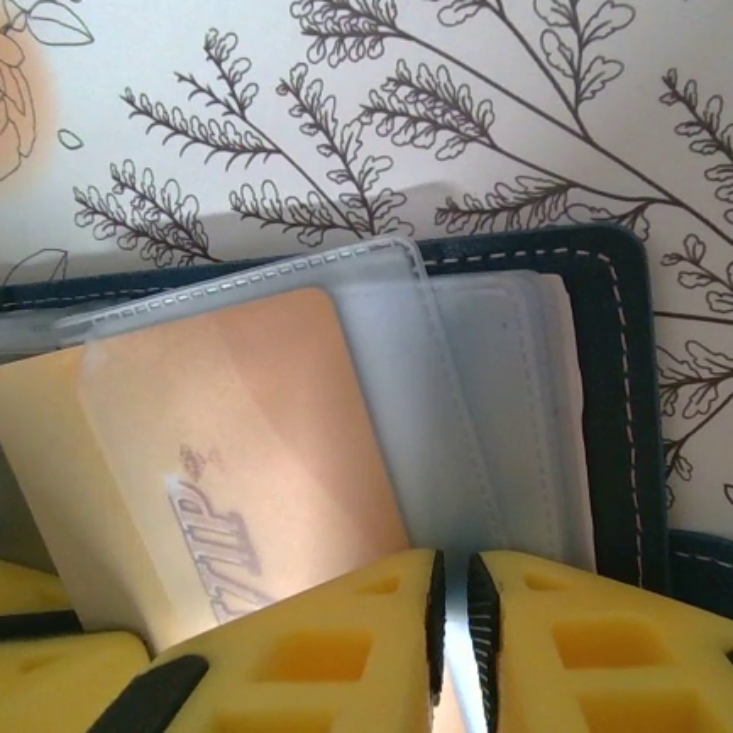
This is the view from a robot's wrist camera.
- Distance and direction, both horizontal and vertical, from the gripper's aim to the cards at (234, 462)? Give it in cm.
- Left by 3.2 centimeters / up by 1.7 centimeters.
- So how far away from us is the cards at (234, 462) in this picture? Give it in cm.
- 9.0 centimeters.
